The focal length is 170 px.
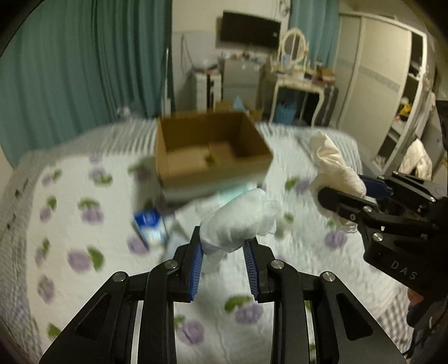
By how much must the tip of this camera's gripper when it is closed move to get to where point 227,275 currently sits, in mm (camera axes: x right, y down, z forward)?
(9, 115, 140)

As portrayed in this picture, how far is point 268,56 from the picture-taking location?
167.5 centimetres

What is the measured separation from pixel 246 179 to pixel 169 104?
194.8 cm

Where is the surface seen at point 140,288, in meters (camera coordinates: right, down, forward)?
(-0.037, 0.045, 0.062)

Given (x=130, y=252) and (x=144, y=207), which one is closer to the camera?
(x=130, y=252)

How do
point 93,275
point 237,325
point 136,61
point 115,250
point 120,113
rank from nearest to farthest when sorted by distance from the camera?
point 93,275, point 237,325, point 115,250, point 120,113, point 136,61

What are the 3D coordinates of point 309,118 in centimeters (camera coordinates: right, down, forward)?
(127.0, -101.3, 214.4)

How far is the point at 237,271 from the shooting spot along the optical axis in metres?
0.277

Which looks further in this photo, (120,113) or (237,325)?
(120,113)

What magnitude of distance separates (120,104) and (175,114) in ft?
2.488

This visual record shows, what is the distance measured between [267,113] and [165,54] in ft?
5.027

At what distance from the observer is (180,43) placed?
1408 millimetres

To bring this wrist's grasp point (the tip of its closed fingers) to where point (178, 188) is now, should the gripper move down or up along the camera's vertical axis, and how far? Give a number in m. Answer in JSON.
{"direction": "up", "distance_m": 0.036}

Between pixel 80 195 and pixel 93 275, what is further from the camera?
pixel 80 195

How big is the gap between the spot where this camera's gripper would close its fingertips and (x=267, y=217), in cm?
4.0

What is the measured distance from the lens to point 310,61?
165.7 cm

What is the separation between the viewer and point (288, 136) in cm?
49.0

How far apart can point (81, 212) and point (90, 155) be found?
208mm

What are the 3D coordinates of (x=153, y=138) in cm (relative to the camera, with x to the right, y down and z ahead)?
(-20.6, -14.9, 47.5)

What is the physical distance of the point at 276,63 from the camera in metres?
1.615

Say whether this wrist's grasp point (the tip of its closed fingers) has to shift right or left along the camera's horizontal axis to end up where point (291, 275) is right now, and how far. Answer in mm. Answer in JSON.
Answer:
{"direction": "right", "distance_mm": 31}

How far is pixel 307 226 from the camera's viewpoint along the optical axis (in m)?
0.314

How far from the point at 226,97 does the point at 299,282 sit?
1.909 metres

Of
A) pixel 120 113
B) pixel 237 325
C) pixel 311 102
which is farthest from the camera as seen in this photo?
pixel 311 102

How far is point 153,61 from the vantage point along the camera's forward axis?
4.990ft

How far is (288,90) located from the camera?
1.948m

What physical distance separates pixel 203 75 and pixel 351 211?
1.750 metres
